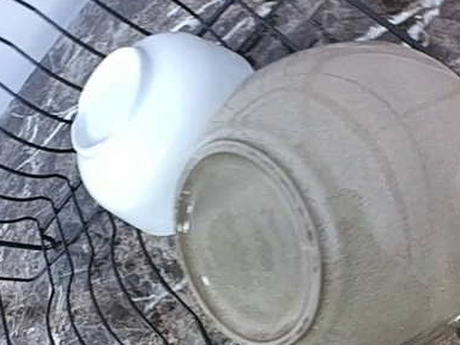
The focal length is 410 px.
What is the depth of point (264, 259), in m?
0.106
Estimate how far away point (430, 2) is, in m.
0.180
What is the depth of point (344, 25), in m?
0.212
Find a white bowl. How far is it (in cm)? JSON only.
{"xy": [152, 95], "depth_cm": 17.2}
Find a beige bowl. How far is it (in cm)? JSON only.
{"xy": [346, 213], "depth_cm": 9.2}
